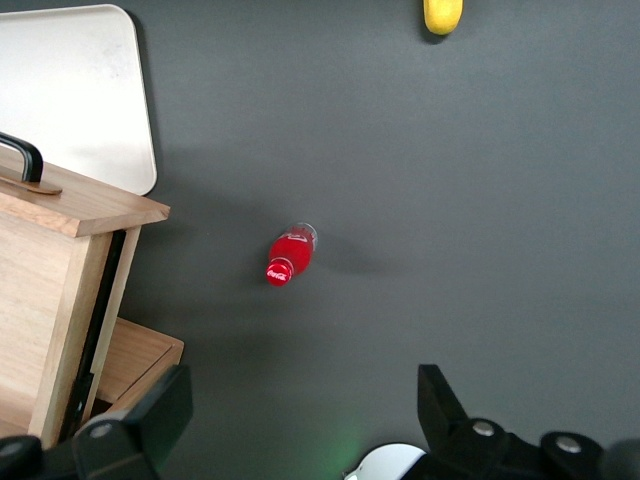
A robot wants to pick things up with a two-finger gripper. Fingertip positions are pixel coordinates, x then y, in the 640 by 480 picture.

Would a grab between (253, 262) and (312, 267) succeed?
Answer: Yes

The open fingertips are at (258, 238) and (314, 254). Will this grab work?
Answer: No

